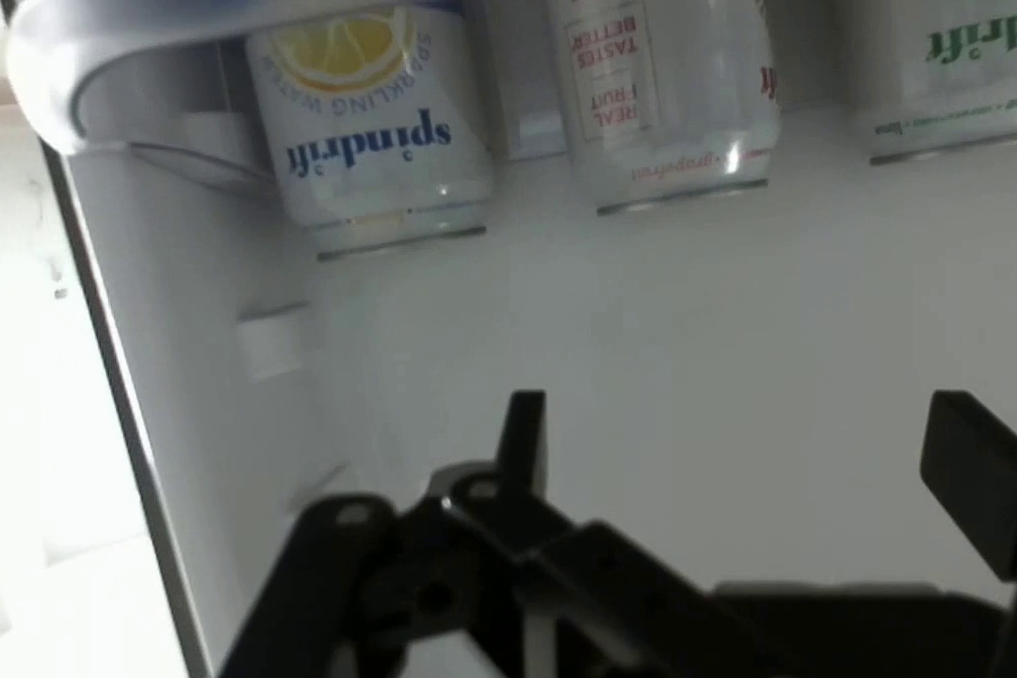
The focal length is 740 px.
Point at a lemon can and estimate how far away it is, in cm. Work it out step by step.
Location: (375, 124)
Endpoints: (269, 147), (481, 109)
Apparent span = sqrt((481 - 269)^2 + (147 - 109)^2) = 215 px
Real span: about 6.1 cm
Depth = focal length * real span / apparent span = 740 * 6.1 / 215 = 21.0 cm
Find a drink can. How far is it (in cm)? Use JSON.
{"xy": [667, 89], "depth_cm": 19.8}
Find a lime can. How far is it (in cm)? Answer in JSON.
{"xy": [964, 64], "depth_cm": 21.1}
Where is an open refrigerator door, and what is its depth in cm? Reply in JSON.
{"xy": [703, 306], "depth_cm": 28.3}
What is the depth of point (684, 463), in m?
0.30
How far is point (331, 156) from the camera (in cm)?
20.3
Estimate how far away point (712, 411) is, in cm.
29.2
